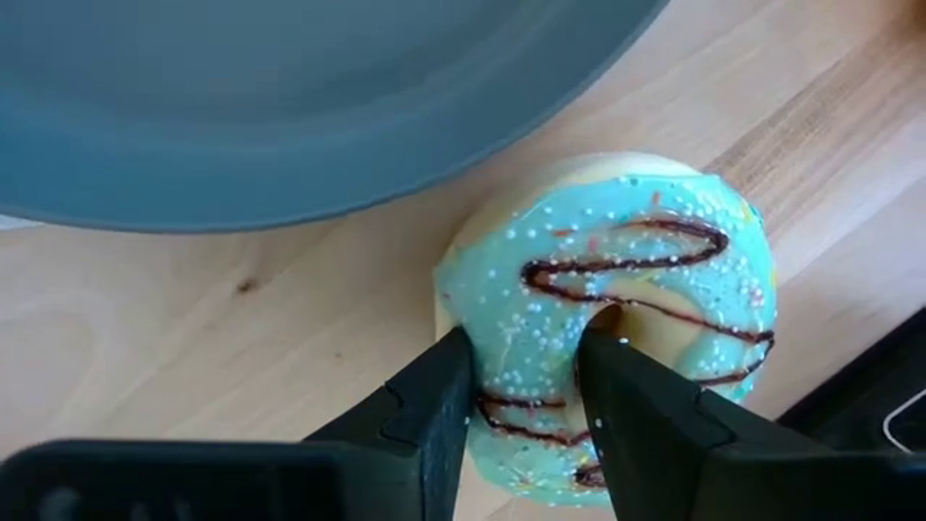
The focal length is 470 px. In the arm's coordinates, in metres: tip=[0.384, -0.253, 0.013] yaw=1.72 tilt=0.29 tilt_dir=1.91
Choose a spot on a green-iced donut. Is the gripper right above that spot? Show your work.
Green-iced donut: pixel (635, 275)
Where the gripper would land: (510, 348)
Error right in the picture: about 0.014 m
Error up in the picture: about 0.024 m
Picture right, in the arm's axes = (cos(yaw), sin(yaw)) = (cos(1.72), sin(1.72)) = (-0.149, 0.989)
Picture up, in the arm's axes = (-sin(yaw), cos(yaw)) = (-0.989, -0.149)
Move = error right * picture right + error up * picture up = 0.014 * (-0.149, 0.989) + 0.024 * (-0.989, -0.149) = (-0.026, 0.010) m
Target = tip + move = (0.384, -0.253) + (-0.026, 0.010) = (0.358, -0.243) m
Distance to move = sqrt((-0.026)^2 + 0.010^2) = 0.028 m
Lined up (within 0.02 m)? 0.028 >= 0.02, so no
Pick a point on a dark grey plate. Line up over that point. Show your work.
Dark grey plate: pixel (290, 100)
Where the gripper would land: (510, 348)
Error right in the picture: about -0.043 m
Error up in the picture: about 0.055 m
Picture right, in the arm's axes = (cos(yaw), sin(yaw)) = (cos(1.72), sin(1.72)) = (-0.149, 0.989)
Picture up, in the arm's axes = (-sin(yaw), cos(yaw)) = (-0.989, -0.149)
Move = error right * picture right + error up * picture up = -0.043 * (-0.149, 0.989) + 0.055 * (-0.989, -0.149) = (-0.048, -0.051) m
Target = tip + move = (0.384, -0.253) + (-0.048, -0.051) = (0.336, -0.304) m
Distance to move = sqrt((-0.048)^2 + (-0.051)^2) = 0.070 m
Already lined up (within 0.02 m)? 0.070 >= 0.02, so no
